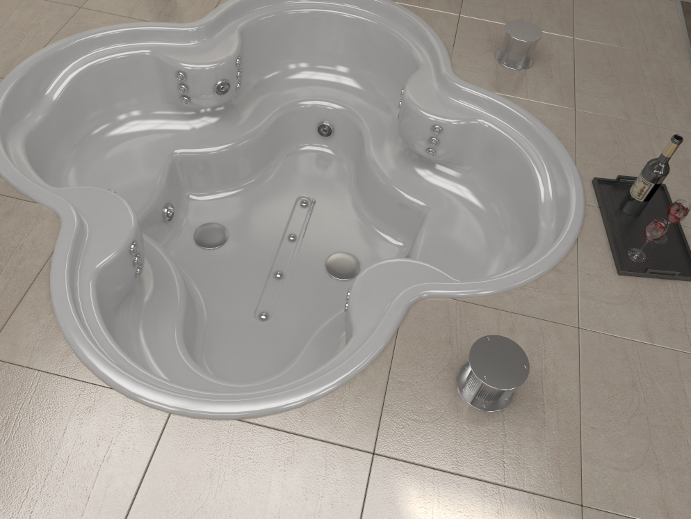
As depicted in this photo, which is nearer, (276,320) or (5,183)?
(5,183)

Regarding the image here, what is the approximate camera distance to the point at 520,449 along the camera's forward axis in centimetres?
151

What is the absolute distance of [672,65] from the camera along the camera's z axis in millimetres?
2593

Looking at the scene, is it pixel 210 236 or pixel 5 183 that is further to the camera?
pixel 210 236

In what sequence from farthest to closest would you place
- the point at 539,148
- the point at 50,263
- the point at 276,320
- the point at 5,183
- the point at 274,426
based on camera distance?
the point at 276,320
the point at 539,148
the point at 5,183
the point at 50,263
the point at 274,426

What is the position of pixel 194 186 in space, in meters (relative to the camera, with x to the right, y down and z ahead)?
(-0.67, -0.33, 2.74)

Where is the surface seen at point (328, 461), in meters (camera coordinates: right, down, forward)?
(-0.04, 0.48, 1.45)

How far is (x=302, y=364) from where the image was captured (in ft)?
6.69

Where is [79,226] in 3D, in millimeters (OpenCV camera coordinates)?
(-779, -97, 1805)

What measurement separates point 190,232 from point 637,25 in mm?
2186

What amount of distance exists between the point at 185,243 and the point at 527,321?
1.49 meters

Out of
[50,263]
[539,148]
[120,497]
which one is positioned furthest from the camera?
[539,148]

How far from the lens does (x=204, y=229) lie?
2.65 meters

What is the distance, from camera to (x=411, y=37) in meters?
2.64

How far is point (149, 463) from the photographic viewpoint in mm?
1419

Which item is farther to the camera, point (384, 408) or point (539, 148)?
point (539, 148)

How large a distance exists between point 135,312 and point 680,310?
1.71m

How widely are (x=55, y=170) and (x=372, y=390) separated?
1589 mm

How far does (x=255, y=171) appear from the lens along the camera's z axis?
283cm

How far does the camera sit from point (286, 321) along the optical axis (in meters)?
2.42

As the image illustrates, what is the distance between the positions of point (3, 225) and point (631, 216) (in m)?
1.94

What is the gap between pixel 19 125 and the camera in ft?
7.18

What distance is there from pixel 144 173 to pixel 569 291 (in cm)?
169
